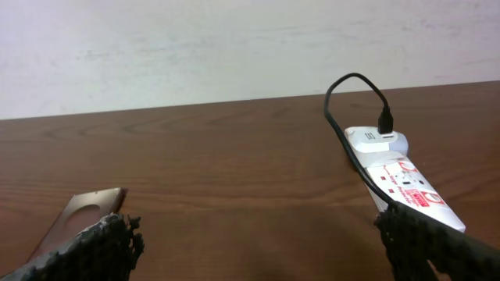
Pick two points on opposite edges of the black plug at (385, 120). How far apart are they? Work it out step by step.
True span ~ 3.5 cm
Edges: (385, 107), (385, 133)
Span in the image = 133 - 107 = 26 px
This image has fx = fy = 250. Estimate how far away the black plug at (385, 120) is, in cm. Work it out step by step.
Depth = focal length * true span / span in the image = 250 * 3.5 / 26 = 33.7 cm
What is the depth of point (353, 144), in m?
0.325
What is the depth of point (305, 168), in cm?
37.2
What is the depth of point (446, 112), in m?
0.464
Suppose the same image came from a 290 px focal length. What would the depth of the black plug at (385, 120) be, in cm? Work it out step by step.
Depth = focal length * true span / span in the image = 290 * 3.5 / 26 = 39.0 cm
